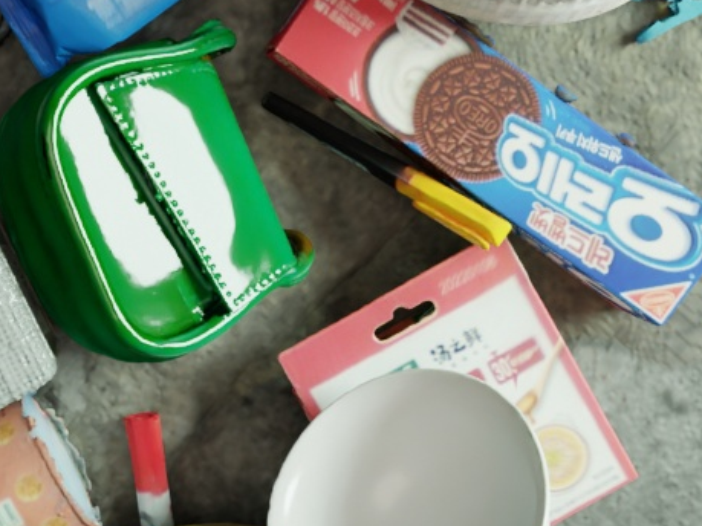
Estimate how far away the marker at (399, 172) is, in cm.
60.6
